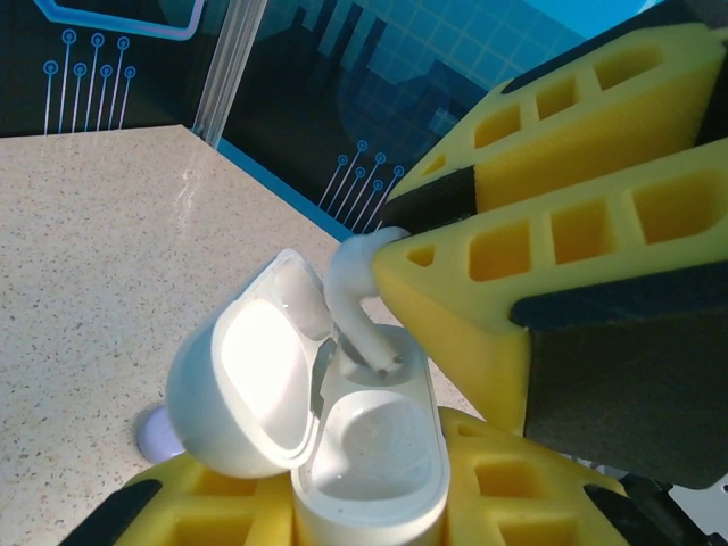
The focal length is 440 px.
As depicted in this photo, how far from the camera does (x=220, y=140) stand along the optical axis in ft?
2.66

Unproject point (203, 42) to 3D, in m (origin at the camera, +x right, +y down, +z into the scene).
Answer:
(-0.253, -0.362, 0.691)

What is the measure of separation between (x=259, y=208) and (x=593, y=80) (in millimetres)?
629

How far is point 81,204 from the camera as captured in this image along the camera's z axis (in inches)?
19.60

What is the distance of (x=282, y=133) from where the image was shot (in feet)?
2.51

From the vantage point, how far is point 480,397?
0.08 meters

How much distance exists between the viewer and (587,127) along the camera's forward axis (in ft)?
0.24

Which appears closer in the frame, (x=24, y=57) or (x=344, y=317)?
(x=344, y=317)

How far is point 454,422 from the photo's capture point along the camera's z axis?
81 mm

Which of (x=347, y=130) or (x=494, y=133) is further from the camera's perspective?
(x=347, y=130)

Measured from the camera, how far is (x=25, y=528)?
26.6 centimetres

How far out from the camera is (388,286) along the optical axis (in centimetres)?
8.3

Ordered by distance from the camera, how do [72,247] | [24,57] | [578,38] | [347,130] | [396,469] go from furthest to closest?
1. [347,130]
2. [578,38]
3. [24,57]
4. [72,247]
5. [396,469]

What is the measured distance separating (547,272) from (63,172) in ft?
2.02

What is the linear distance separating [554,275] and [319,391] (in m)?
0.04

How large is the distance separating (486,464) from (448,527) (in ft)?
0.06

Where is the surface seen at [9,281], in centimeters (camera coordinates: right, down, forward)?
(-31.0, 0.8, 38.4)
